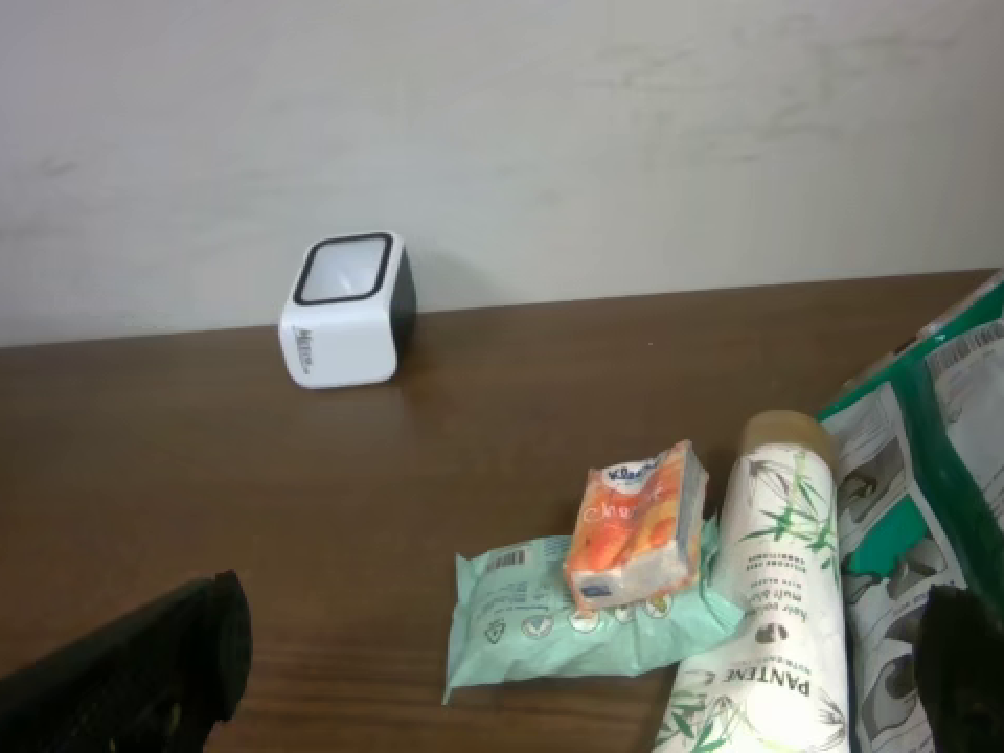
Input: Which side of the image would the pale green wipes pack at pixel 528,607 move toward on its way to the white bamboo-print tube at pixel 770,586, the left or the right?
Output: right
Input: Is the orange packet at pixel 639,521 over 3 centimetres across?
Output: yep
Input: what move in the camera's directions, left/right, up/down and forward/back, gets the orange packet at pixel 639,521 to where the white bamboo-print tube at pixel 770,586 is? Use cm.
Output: 5.0 centimetres to the right, 2.3 centimetres down, 0.9 centimetres back
